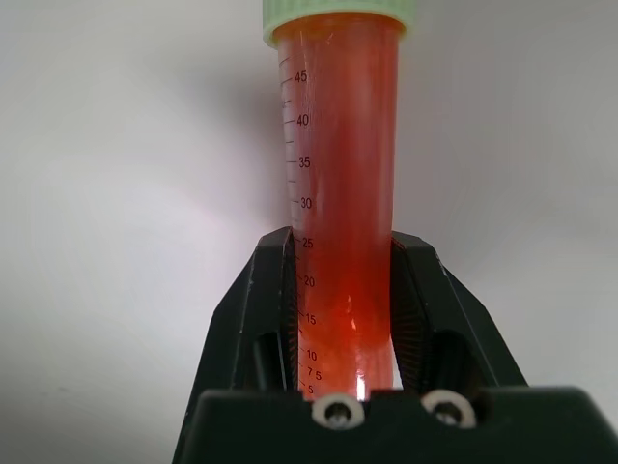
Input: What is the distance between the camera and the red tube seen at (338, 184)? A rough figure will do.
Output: 8 centimetres.
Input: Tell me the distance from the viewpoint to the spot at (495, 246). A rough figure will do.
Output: 11 centimetres.
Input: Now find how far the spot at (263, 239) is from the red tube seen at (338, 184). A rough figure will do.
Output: 2 centimetres.
